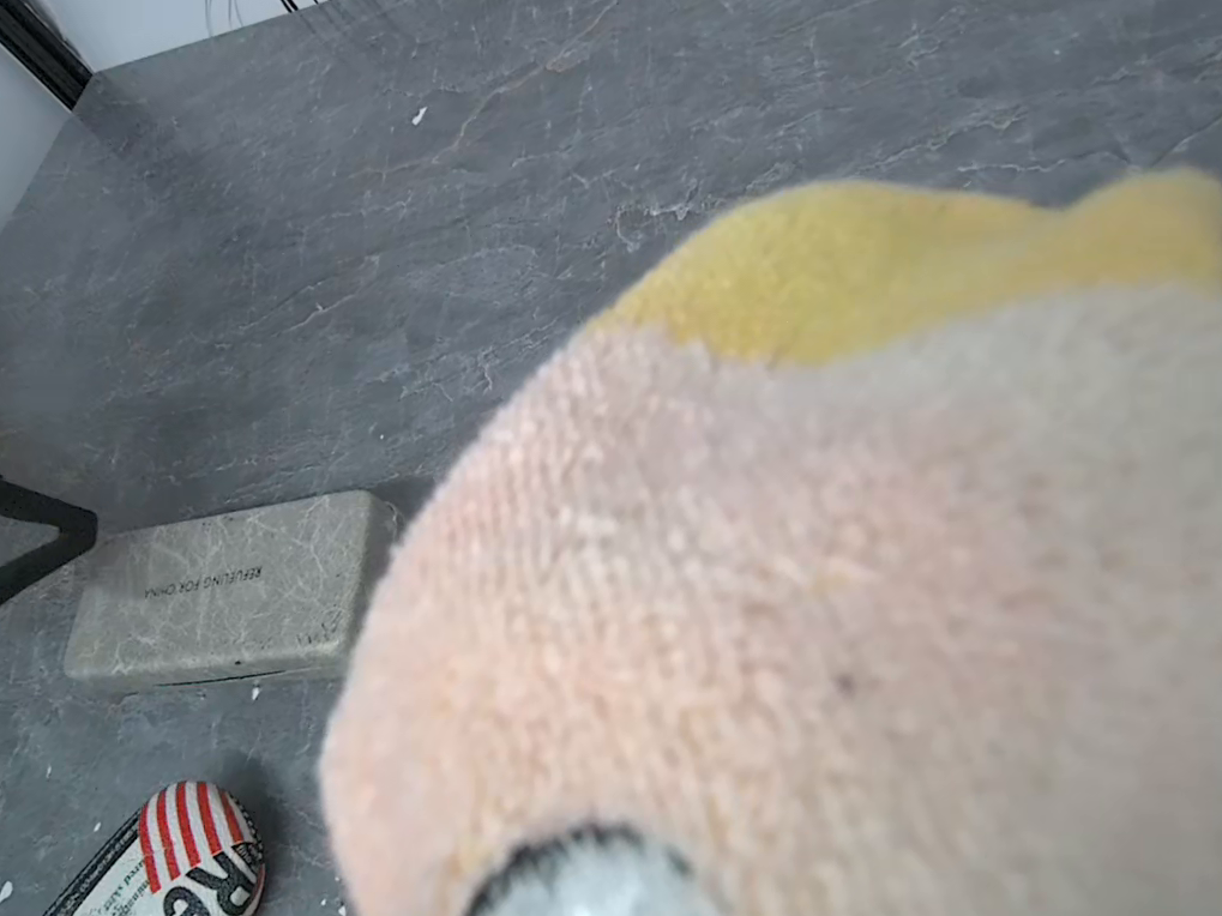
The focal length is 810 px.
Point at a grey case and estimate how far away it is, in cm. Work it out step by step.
Position in the image: (235, 595)
Opposite edges: (223, 514), (238, 678)
Size in pixels = sqrt((238 - 223)**2 + (678 - 514)**2) = 165 px
True size ~ 7.0 cm
Depth = focal length * true size / size in pixels = 810 * 7.0 / 165 = 34.4 cm
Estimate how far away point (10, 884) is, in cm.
36.8
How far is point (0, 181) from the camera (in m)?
0.734
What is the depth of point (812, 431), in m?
0.061
